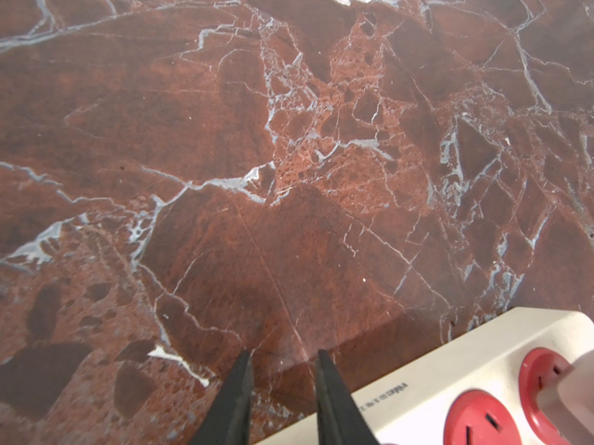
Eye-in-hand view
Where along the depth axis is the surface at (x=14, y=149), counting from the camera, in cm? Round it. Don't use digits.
ten centimetres
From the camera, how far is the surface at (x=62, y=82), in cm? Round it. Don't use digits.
eleven centimetres
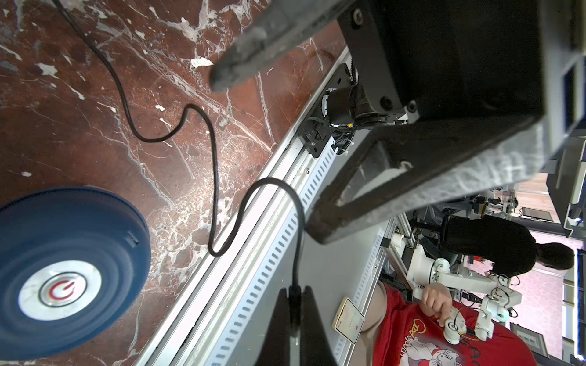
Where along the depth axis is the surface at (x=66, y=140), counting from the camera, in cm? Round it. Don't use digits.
eighteen centimetres
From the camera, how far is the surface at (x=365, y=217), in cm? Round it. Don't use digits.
seven centimetres
